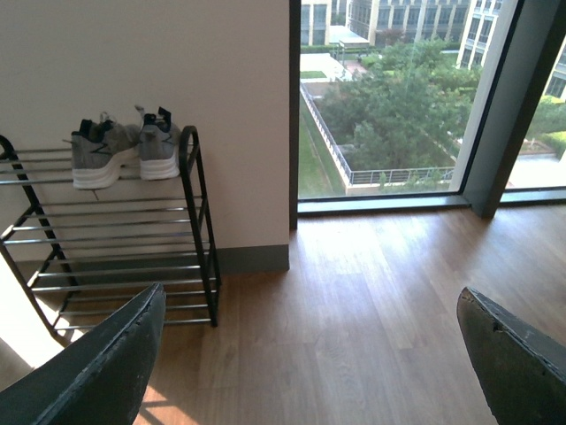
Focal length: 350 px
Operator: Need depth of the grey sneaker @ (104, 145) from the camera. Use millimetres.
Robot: 711 millimetres.
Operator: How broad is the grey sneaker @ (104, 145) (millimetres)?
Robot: 124 millimetres.
